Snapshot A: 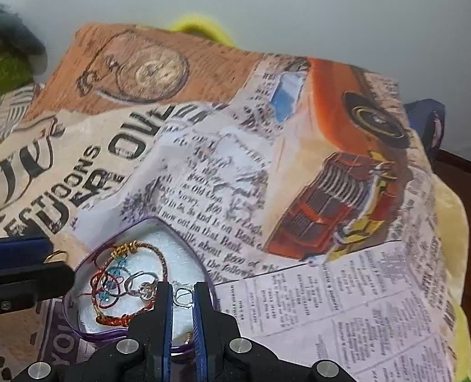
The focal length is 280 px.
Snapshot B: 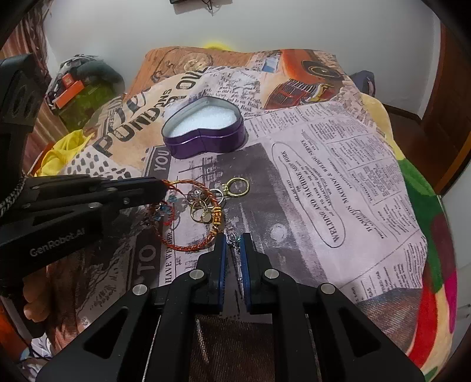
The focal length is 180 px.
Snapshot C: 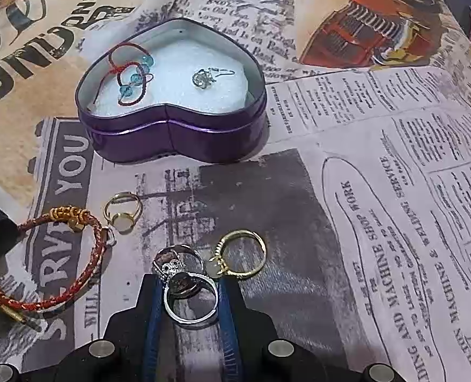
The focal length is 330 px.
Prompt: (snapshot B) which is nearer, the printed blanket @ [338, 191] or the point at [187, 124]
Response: printed blanket @ [338, 191]

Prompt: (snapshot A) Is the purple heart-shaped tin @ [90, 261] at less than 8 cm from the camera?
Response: no

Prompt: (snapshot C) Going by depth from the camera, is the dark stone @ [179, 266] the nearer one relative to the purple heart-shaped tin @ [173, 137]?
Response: yes

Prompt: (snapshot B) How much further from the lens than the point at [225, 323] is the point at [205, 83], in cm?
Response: 19.1

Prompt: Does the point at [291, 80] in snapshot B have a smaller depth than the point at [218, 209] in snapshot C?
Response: no

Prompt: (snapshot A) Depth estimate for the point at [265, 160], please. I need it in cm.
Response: 27.2

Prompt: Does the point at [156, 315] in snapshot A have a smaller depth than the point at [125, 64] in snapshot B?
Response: yes

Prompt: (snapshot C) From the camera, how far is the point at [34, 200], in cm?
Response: 14.5

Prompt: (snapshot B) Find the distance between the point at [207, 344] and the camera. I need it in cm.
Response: 7.9

